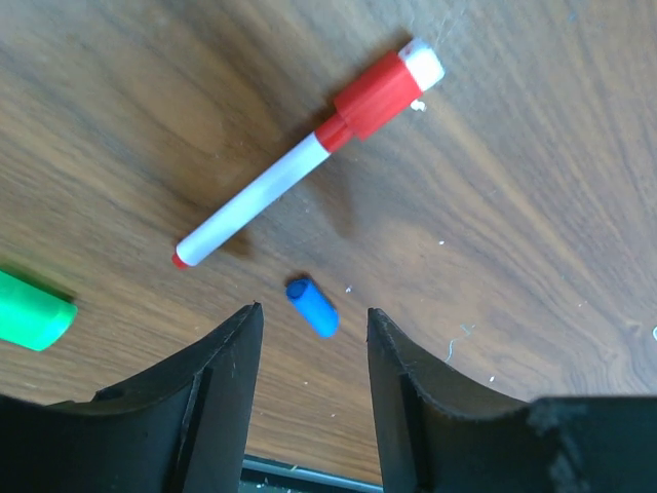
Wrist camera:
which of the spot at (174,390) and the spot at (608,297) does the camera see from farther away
The spot at (608,297)
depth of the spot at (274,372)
Approx. 219 mm
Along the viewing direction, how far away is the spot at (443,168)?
Approx. 151 mm
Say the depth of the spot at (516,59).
Approx. 128 mm
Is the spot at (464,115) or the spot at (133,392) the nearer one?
The spot at (133,392)
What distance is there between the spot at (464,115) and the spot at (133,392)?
Approx. 128 mm
